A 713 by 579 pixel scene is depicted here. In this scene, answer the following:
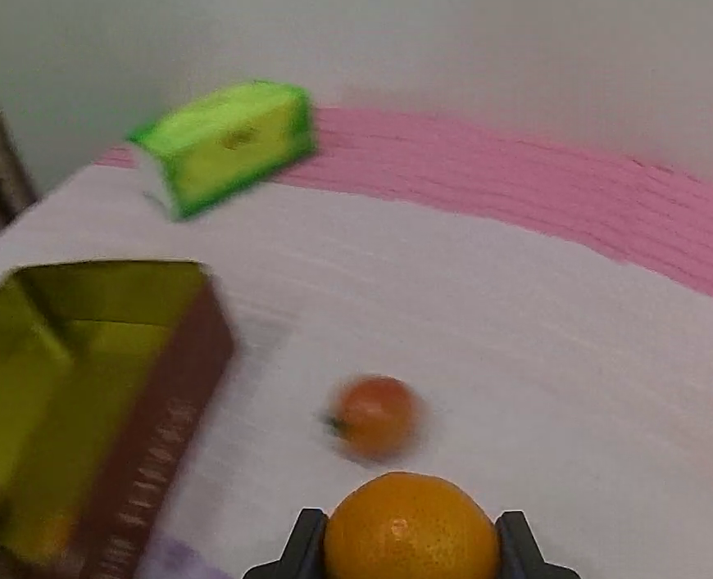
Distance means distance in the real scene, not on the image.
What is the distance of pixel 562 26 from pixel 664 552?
0.36 metres

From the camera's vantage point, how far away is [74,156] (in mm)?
858

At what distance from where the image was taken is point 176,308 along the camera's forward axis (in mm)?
259

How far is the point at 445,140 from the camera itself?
410 millimetres

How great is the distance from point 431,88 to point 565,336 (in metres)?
0.29

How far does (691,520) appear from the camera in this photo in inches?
5.82

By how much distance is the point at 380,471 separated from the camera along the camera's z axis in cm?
18.9

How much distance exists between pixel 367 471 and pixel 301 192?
0.24m

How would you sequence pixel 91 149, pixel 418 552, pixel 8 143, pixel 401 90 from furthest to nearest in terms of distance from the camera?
1. pixel 8 143
2. pixel 91 149
3. pixel 401 90
4. pixel 418 552

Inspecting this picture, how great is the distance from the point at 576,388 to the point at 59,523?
24.8 cm

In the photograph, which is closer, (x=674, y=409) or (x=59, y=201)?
(x=674, y=409)

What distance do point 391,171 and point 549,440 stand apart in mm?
249

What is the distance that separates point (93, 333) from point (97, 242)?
12.5 centimetres

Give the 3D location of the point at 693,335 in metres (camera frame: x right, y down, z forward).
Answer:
(0.172, 0.016, 0.218)

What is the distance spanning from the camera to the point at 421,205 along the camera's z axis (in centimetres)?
33.3

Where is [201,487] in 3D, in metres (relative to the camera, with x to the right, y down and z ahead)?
(-0.068, 0.081, 0.195)

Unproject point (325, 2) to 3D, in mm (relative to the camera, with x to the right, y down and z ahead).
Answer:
(-36, -280, 430)

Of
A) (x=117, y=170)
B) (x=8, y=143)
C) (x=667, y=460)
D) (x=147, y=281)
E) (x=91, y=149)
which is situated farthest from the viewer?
(x=8, y=143)

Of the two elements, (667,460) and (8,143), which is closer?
(667,460)

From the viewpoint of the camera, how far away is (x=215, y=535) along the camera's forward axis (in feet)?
0.58

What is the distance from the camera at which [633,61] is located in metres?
0.32

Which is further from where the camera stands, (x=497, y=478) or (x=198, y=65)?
(x=198, y=65)

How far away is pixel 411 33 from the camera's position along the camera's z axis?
410mm
